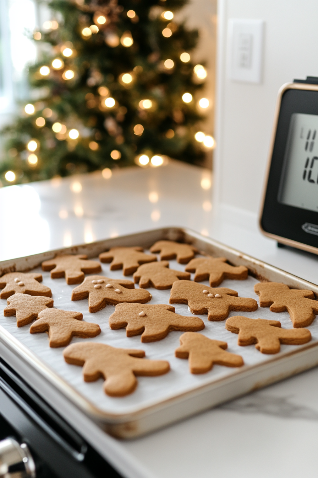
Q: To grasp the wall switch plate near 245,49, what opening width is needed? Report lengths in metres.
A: 0.06
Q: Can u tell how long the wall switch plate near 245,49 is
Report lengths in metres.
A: 0.10
